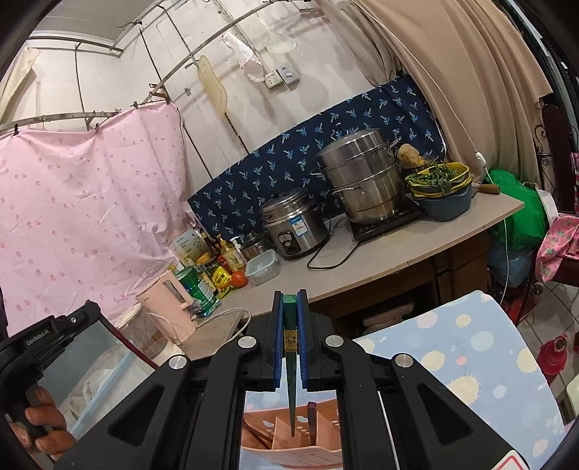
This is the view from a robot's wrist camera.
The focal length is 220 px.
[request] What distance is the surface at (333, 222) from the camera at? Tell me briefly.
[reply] In camera coordinates, the surface at (333, 222) has a depth of 1167 mm.
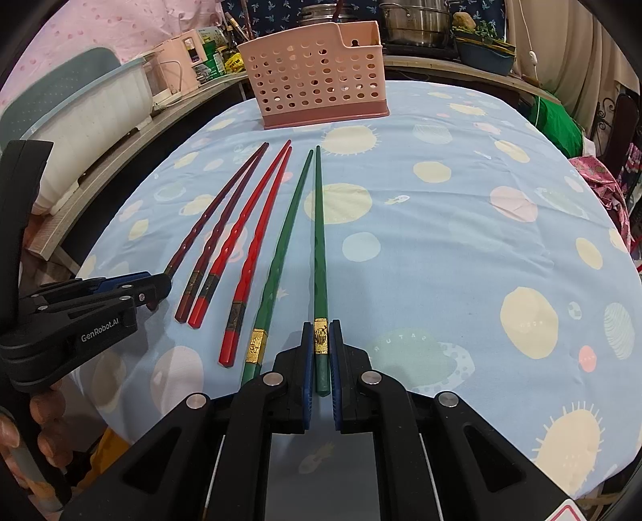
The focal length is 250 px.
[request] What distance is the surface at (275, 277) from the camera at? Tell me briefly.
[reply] In camera coordinates, the surface at (275, 277) has a depth of 153 mm.
